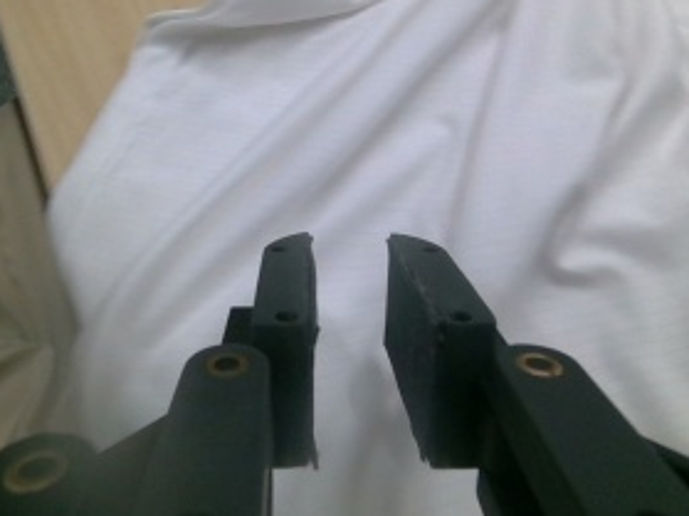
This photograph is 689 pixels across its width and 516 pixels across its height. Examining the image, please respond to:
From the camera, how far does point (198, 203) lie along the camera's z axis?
172mm

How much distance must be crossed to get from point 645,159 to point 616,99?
0.084ft

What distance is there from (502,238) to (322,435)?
80 millimetres

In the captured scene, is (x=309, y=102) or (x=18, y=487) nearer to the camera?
(x=18, y=487)

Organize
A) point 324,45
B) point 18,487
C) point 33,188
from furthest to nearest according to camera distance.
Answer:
point 33,188, point 324,45, point 18,487

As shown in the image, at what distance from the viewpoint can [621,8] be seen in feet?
0.684

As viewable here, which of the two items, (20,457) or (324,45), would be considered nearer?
(20,457)

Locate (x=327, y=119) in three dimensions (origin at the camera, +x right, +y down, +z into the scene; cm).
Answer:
(-0.6, -4.9, 18.9)

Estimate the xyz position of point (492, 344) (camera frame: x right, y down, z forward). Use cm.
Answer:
(2.0, 1.2, 7.7)

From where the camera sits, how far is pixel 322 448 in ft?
0.463

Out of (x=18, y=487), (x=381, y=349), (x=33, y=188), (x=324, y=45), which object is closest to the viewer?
(x=18, y=487)

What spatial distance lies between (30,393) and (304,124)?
0.184 meters

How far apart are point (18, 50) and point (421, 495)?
0.226 metres

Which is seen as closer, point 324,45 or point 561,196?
point 561,196

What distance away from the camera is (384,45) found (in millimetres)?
207

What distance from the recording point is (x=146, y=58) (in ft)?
0.681

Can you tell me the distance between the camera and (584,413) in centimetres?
6.4

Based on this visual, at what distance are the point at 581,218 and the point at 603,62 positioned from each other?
0.215 feet

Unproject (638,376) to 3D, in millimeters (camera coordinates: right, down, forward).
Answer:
(81, 33, 156)

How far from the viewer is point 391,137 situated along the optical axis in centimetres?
18.8

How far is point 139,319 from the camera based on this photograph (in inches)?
5.99

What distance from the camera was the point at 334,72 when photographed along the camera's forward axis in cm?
20.1
